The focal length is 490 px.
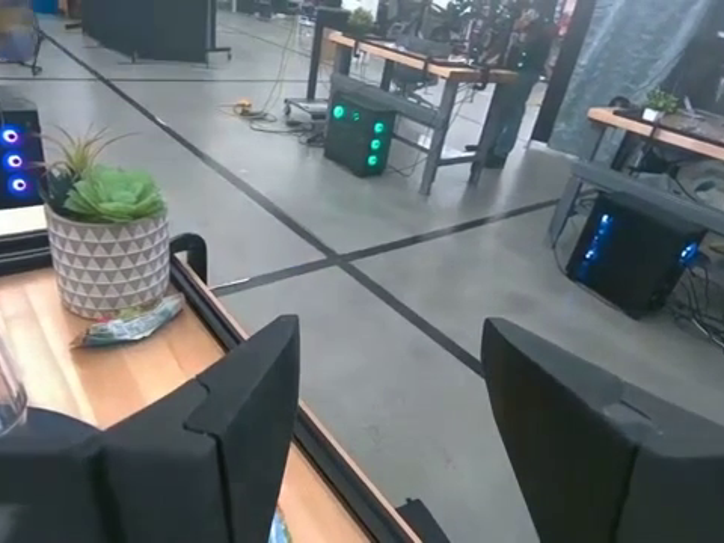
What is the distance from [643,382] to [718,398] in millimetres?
338

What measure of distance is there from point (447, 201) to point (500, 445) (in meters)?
2.176

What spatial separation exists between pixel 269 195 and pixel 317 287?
3.472 ft

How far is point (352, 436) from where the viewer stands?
1.594 m

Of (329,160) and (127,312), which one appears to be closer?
(127,312)

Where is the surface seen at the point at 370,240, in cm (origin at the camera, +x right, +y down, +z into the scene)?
(4.5, -17.9, 281.7)

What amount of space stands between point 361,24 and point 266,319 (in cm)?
269.9

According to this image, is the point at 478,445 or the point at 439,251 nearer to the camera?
the point at 478,445

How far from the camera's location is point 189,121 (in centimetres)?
415.8

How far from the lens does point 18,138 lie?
2.284 metres

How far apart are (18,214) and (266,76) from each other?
527.4 centimetres

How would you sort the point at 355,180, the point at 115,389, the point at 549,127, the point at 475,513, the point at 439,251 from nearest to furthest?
1. the point at 115,389
2. the point at 475,513
3. the point at 439,251
4. the point at 355,180
5. the point at 549,127

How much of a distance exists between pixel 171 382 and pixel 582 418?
511 mm

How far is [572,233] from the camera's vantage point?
3331 mm

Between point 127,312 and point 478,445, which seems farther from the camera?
point 478,445

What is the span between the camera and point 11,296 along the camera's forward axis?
57.6 centimetres

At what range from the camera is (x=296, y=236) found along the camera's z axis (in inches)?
107.28

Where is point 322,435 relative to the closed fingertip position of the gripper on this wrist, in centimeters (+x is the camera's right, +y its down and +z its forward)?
(-4.5, 13.9, 35.9)

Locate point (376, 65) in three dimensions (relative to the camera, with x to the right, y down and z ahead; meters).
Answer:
(0.114, -1.674, 3.964)

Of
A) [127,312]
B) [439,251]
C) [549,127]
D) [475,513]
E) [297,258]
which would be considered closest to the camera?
[127,312]

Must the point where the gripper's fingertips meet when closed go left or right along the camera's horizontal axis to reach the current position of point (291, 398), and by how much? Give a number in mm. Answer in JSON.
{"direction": "left", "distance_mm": 21}

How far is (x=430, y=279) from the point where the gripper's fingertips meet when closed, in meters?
2.489

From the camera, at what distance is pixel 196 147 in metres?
3.650

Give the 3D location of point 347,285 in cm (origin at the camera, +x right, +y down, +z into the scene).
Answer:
(-7.1, 6.8, 237.3)

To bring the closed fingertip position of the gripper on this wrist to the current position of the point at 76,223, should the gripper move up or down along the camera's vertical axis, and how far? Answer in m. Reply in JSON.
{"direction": "up", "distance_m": 0.068}

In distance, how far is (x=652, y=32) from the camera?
150.21 inches

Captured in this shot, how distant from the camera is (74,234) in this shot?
1.671 ft
